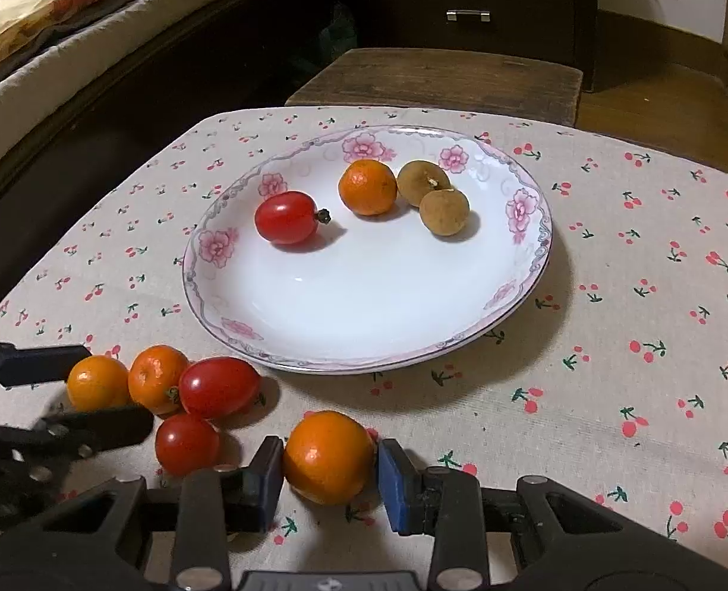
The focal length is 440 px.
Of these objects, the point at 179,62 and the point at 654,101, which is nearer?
the point at 179,62

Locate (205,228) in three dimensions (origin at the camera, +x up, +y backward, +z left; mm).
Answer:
(40, -239, 89)

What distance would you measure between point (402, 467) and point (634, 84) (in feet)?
3.77

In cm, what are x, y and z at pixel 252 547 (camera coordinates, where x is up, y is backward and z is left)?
(-9.9, -15.1, 4.3)

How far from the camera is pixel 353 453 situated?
0.425ft

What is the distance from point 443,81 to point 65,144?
1.269 ft

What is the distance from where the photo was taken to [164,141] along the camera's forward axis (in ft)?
1.65

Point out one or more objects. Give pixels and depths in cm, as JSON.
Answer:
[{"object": "flowered plate", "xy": [384, 363], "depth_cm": 15.6}, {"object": "wooden stool", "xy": [437, 75], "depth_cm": 40.3}]

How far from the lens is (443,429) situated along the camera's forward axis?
0.17 meters

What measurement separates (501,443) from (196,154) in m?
0.36

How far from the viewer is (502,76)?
1.262ft

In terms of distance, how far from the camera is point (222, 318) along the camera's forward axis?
0.20 m

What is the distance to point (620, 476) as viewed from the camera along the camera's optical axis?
14.3 cm

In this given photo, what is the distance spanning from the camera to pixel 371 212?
251 mm

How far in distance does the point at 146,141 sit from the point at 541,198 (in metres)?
0.47

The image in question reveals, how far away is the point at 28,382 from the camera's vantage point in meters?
0.17

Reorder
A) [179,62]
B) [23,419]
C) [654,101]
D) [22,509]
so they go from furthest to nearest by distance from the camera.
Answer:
[654,101] → [179,62] → [23,419] → [22,509]
